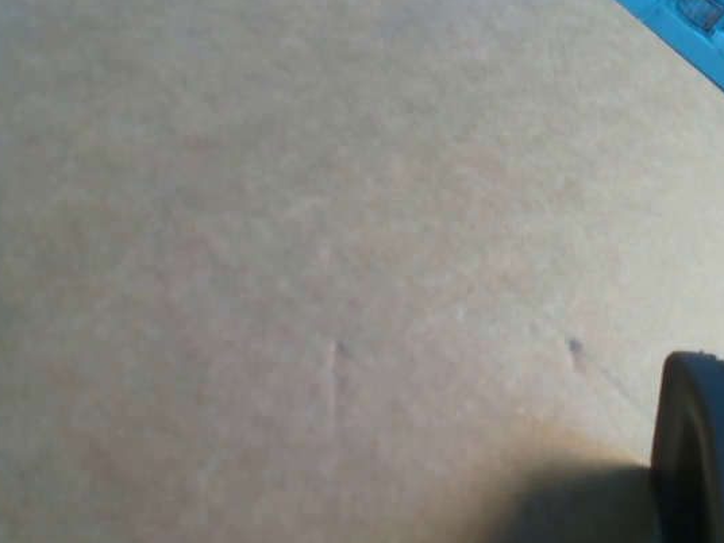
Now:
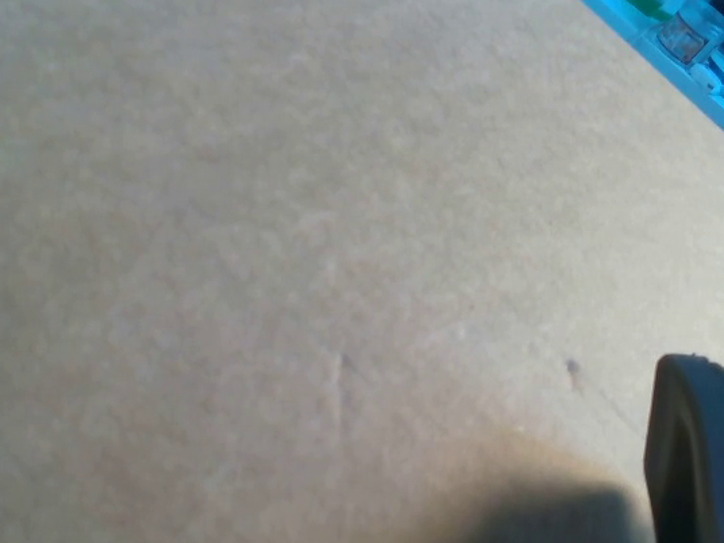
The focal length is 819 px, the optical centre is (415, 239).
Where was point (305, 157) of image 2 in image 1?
[297, 142]
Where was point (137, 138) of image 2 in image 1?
[123, 129]
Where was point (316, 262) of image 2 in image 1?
[309, 249]
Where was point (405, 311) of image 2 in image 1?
[401, 295]
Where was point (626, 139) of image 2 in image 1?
[630, 112]
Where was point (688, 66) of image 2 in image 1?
[708, 34]
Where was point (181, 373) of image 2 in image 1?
[171, 365]
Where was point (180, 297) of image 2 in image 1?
[169, 289]
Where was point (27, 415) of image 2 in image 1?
[14, 412]
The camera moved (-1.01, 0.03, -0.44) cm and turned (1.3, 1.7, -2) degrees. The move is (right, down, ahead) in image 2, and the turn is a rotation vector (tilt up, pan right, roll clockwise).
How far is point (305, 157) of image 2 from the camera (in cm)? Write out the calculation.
Match in image 1: (297, 142)
Lens distortion: small
With the camera's turn undone = (297, 142) rotated by (-1.3, -1.7, 2) degrees = (276, 156)
Disparity in x = 276 − 305 = -29 px
Pixels from centre = 276 − 415 = -139 px
Depth = (focal length × move right − pixels from centre × move ahead) / disparity = (819 × (-1.01) − (-139) × (-0.44)) / (-29) = (-827.19 − 61.16) / (-29) = -888.35 / (-29) = 30.6 cm
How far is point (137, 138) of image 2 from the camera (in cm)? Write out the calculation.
Match in image 1: (123, 129)
Lens distortion: small
With the camera's turn undone = (123, 129) rotated by (-1.3, -1.7, 2) degrees = (100, 136)
Disparity in x = 100 − 137 = -37 px
Pixels from centre = 100 − 415 = -315 px
Depth = (focal length × move right − pixels from centre × move ahead) / disparity = (819 × (-1.01) − (-315) × (-0.44)) / (-37) = (-827.19 − 138.6) / (-37) = -965.79 / (-37) = 26.1 cm
